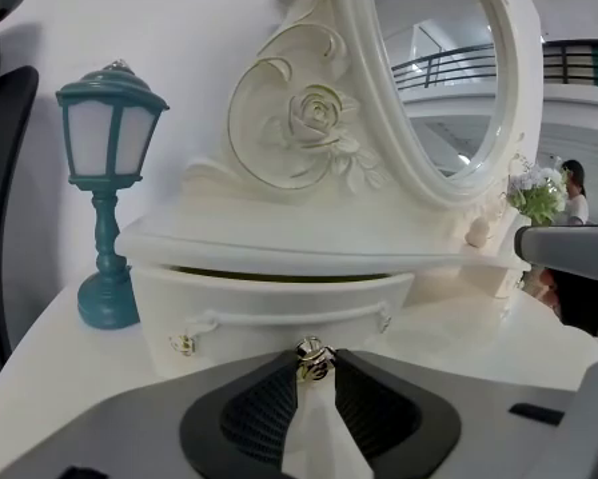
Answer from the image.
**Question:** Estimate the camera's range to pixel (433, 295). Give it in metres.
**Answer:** That's 0.288m.

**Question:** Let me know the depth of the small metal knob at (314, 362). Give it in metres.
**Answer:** 0.097m.

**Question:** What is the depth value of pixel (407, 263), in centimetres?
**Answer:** It's about 13.5cm away.

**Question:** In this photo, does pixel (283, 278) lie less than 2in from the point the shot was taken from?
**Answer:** No

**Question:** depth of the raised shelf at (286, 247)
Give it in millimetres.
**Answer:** 98mm, roughly.

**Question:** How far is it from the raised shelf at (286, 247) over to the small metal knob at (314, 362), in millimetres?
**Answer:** roughly 64mm

